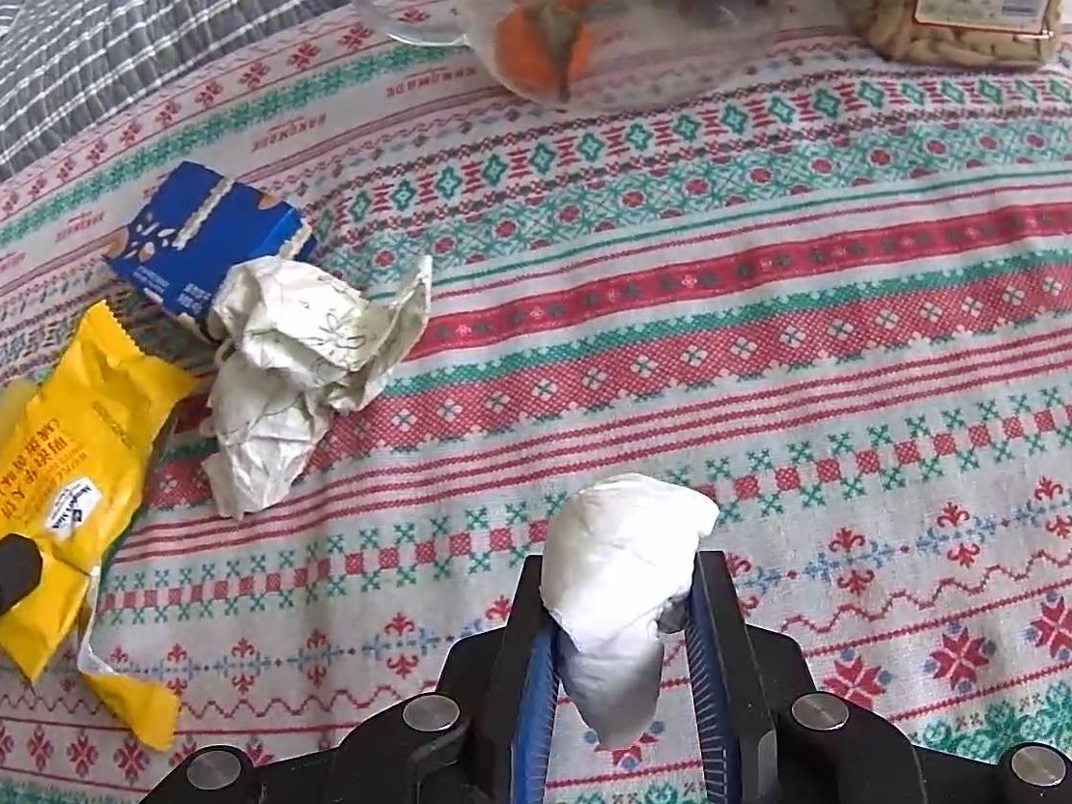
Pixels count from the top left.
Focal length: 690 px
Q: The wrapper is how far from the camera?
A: I'd estimate 18.2 cm.
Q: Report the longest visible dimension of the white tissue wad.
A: I'd guess 4.0 cm.
